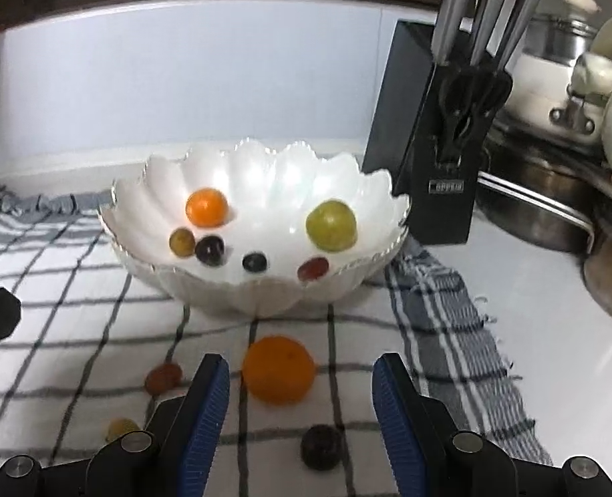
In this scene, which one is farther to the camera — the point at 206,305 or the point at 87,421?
the point at 206,305

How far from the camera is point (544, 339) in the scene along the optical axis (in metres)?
0.315

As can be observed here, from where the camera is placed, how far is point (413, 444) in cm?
7.8

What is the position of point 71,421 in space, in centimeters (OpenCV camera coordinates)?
(-15.5, 11.4, 22.3)

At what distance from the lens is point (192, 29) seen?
441 mm

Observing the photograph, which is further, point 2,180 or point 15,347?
point 2,180

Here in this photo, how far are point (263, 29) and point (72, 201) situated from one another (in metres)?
0.329

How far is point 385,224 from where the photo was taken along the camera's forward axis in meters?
0.378

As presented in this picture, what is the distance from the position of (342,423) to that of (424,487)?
189mm

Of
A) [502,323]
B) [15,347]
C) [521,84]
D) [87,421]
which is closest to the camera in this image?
[87,421]

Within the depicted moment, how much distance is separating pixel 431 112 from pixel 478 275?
0.169m

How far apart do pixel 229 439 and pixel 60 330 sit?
17.8 centimetres

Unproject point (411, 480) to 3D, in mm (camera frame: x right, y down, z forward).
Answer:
(22, 49, 75)

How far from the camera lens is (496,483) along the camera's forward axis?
6.1cm

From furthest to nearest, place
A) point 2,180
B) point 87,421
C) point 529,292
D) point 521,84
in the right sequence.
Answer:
point 2,180 → point 521,84 → point 529,292 → point 87,421

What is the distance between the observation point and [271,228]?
0.435 metres

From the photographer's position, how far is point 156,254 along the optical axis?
0.366m

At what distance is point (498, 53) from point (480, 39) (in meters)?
0.029

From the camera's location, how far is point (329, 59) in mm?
494

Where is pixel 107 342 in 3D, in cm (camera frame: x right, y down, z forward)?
(-15.4, 7.3, 28.9)

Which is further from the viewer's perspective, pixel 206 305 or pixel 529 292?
pixel 529 292

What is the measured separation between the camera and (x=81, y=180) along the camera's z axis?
0.496 meters

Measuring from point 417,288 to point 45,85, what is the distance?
0.515m
